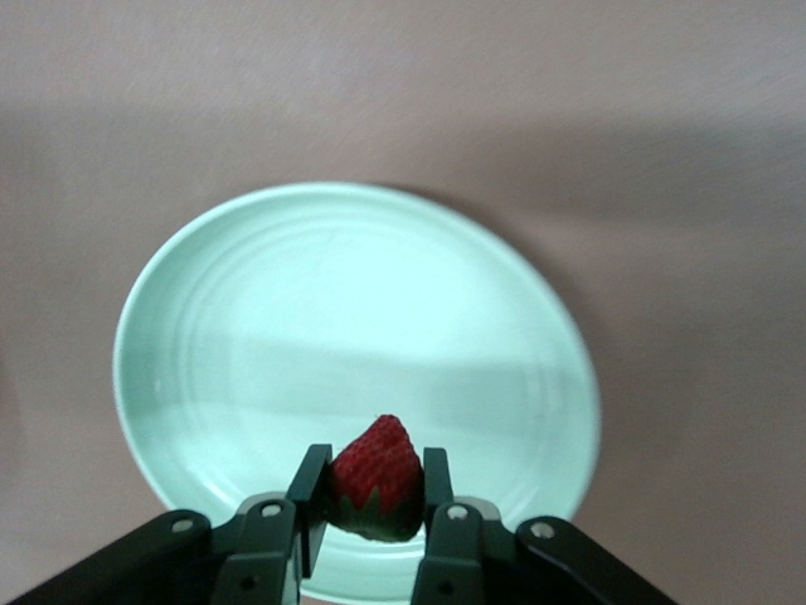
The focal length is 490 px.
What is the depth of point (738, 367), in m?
0.19
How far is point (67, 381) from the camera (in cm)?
24.1
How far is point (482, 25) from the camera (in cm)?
16.3
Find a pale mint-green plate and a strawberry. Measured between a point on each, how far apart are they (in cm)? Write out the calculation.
Pale mint-green plate: at (252, 327), depth ≈ 21.2 cm
Strawberry: at (375, 489), depth ≈ 13.2 cm
Gap across the image ≈ 7.2 cm
Depth gap = 21.2 - 13.2 = 8.0 cm
Total distance = √(gap across the image² + depth gap²) = √(7.2² + 8.0²) = 10.8 cm
